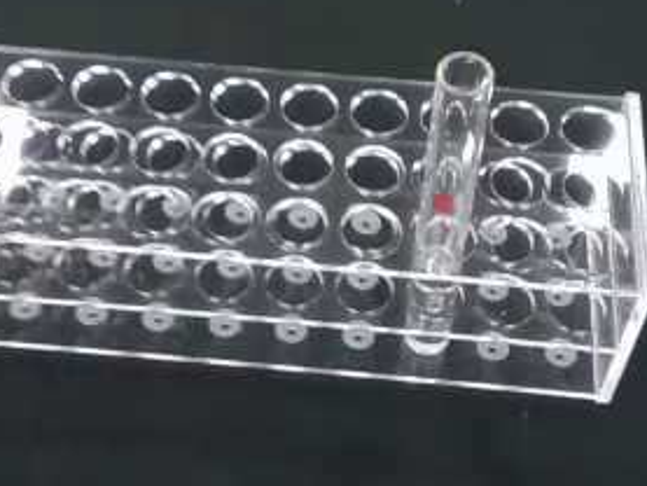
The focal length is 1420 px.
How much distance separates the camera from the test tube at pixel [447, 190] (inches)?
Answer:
The camera is 17in from the test tube at pixel [447, 190].
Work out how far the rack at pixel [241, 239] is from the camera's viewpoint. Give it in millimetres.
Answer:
I'd say 480mm.
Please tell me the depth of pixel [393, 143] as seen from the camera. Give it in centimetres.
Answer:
I'd estimate 48cm.
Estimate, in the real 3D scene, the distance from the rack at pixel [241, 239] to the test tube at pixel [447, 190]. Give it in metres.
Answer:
They're about 0.09m apart.
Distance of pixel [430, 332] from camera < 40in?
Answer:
Yep
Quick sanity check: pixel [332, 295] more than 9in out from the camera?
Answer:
Yep
